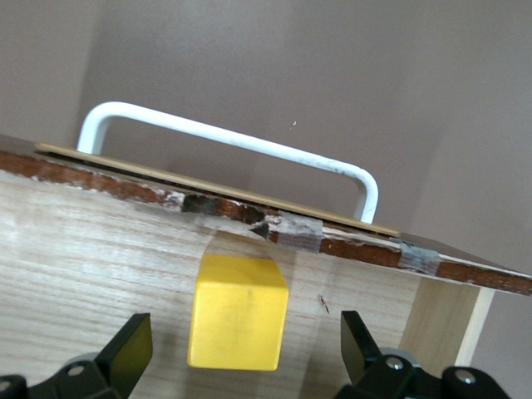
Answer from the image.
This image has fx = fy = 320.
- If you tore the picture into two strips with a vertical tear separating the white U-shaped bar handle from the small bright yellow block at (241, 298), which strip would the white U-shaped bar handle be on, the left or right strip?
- Left.
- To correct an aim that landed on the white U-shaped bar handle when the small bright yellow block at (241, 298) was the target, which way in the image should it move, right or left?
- Right.
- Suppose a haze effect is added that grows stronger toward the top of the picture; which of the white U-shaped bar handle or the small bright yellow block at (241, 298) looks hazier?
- The white U-shaped bar handle.
